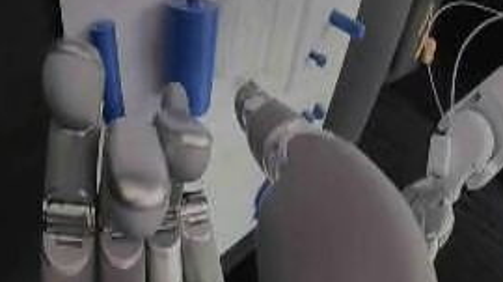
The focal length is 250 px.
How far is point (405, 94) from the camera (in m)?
2.19
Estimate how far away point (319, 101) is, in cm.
36.7
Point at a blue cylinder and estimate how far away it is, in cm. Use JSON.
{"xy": [192, 25], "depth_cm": 13.4}
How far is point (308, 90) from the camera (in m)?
0.32
